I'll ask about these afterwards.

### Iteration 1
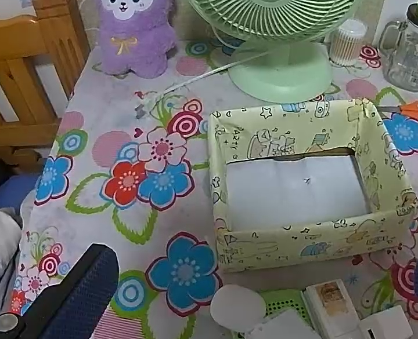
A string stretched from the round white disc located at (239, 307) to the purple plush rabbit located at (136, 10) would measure 0.44 m.

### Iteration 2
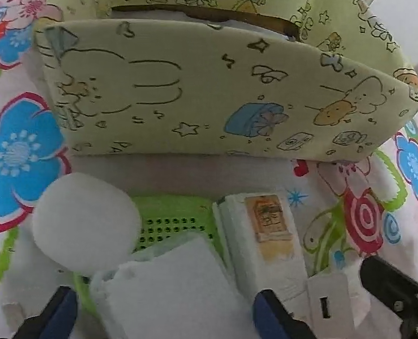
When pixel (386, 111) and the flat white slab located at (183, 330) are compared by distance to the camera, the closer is the flat white slab located at (183, 330).

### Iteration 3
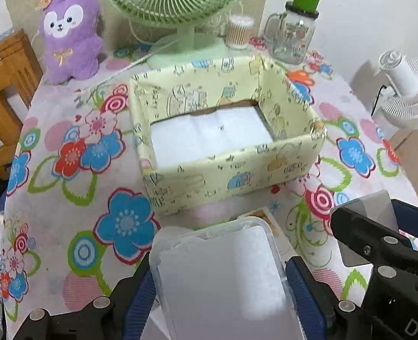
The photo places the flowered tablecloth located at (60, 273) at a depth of 0.23 m.
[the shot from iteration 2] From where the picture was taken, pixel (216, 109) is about 0.12 m away.
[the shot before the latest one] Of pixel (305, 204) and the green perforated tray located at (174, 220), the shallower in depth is the green perforated tray located at (174, 220).
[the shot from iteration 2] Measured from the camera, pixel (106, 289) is 0.09 m away.
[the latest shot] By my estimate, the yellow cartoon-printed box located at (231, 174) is 0.23 m from the camera.
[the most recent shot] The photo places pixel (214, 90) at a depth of 0.32 m.
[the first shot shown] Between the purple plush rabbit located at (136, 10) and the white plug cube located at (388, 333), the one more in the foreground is the white plug cube.
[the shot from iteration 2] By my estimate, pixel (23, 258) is 0.12 m from the camera.
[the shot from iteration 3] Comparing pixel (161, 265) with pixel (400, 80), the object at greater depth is pixel (400, 80).
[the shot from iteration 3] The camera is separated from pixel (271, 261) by 0.10 m.
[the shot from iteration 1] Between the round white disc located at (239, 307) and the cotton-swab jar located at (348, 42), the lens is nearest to the round white disc.
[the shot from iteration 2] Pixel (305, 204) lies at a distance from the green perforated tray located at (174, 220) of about 0.09 m.
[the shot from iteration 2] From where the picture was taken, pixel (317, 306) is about 0.13 m away.
